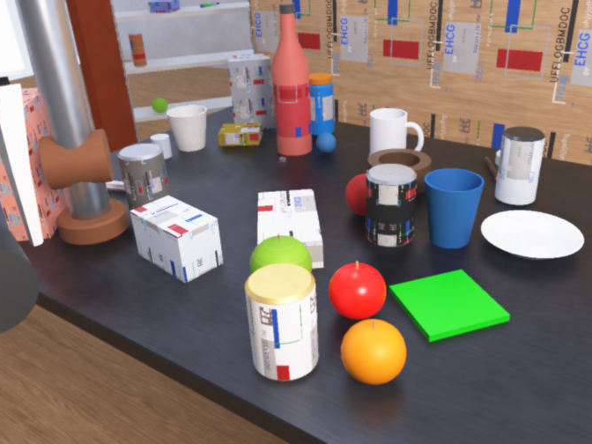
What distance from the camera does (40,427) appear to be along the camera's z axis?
1.491 metres

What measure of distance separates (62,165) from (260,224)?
1.010ft

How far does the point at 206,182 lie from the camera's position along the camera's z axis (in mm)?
1103

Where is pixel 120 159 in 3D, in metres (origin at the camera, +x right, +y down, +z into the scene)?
(-0.292, -0.103, 0.946)

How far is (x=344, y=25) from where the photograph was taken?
139.5cm

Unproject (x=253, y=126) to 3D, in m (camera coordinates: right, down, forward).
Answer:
(-0.098, -0.220, 1.300)

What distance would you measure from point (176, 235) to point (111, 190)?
39.1 centimetres

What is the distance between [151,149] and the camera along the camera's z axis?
0.965m

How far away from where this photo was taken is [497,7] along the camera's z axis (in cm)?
116.5

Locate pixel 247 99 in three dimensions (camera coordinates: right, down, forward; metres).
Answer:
(-0.115, -0.287, 1.330)

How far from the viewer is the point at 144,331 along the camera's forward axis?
706mm

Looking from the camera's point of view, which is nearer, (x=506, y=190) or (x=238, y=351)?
(x=238, y=351)

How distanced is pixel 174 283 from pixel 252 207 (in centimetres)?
24.7

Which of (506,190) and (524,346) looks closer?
(524,346)

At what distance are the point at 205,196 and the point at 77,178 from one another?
244 mm

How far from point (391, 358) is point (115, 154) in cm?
90.2

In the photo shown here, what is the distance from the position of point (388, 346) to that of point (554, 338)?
0.728 feet

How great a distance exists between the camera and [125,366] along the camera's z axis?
1682 mm

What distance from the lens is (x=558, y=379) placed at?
23.41 inches

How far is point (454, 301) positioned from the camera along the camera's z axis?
71.0 cm
